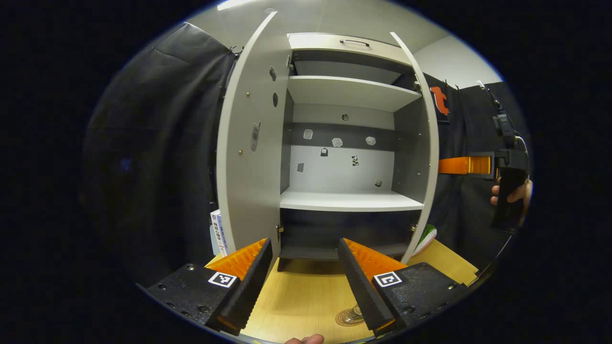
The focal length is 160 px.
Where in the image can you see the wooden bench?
[306, 296]

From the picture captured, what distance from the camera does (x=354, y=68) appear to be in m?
0.487

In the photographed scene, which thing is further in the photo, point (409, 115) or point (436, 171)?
point (409, 115)

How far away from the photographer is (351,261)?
0.098m

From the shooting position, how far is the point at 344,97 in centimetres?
54.0

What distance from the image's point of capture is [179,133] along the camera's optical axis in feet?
1.544

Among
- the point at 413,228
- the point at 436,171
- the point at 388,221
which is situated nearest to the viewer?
the point at 436,171

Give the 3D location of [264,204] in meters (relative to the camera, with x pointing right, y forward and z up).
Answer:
(-0.080, 0.282, -0.067)

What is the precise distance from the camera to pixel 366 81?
0.395 m

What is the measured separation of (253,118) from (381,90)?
1.568 ft

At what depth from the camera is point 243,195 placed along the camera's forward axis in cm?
19.8

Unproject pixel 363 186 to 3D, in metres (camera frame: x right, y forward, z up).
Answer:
(0.266, 0.662, -0.065)

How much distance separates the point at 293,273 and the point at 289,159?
52.0 cm

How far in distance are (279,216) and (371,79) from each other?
0.783 m

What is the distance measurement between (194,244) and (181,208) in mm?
247

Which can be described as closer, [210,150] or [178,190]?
[178,190]

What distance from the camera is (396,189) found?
601 millimetres

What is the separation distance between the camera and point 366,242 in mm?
477

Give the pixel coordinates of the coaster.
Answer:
(345, 319)
